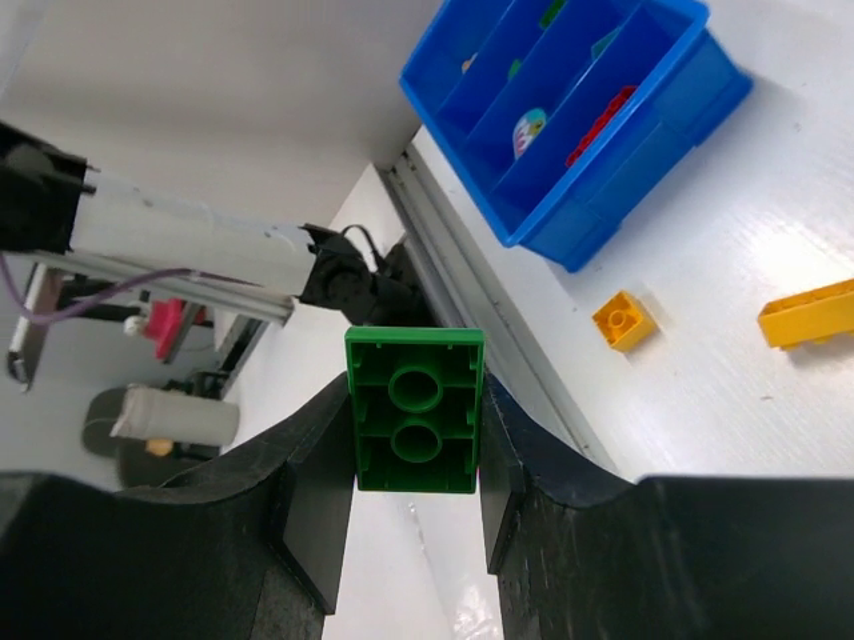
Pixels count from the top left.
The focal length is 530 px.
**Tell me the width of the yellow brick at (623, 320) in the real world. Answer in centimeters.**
My estimate is 3.4 centimeters.

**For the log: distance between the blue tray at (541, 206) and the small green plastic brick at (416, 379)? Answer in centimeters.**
Straight line: 27.8 centimeters.

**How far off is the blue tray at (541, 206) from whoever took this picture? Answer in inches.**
Roughly 15.0 inches.

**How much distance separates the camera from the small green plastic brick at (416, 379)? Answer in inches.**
It's about 5.3 inches away.

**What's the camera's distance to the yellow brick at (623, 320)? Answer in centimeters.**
Maybe 37.6 centimeters.

